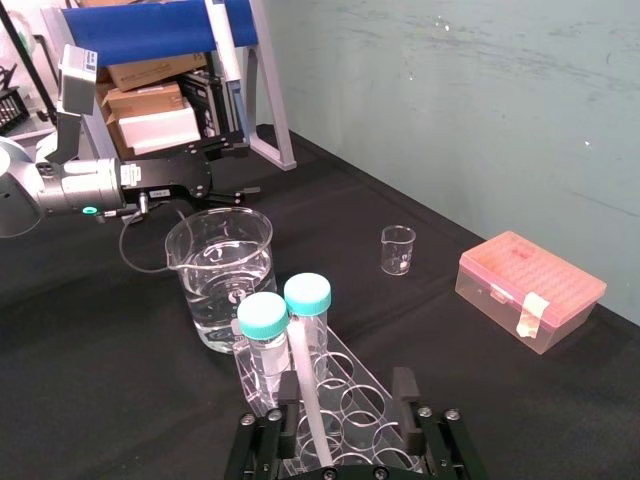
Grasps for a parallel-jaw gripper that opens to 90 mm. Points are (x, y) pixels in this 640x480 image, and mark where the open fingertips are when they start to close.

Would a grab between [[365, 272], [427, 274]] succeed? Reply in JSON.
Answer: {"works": false, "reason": "slips"}

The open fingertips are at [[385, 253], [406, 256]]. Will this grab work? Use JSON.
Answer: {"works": false, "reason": "too_narrow"}

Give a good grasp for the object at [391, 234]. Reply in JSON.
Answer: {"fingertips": [[372, 251], [420, 256]]}

